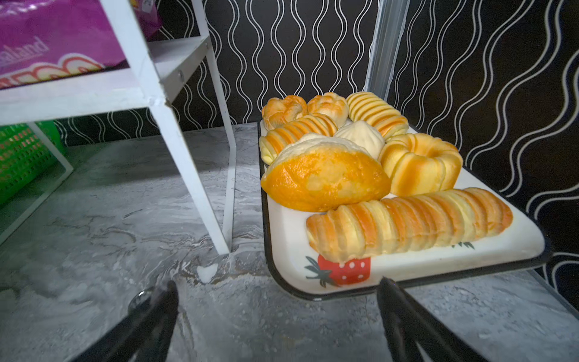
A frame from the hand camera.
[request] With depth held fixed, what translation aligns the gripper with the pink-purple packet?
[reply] Left: 5.0 inches, up: 4.1 inches.
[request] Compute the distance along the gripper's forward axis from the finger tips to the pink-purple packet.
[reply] 3.2 inches.
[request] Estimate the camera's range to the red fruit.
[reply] 7.2 inches.
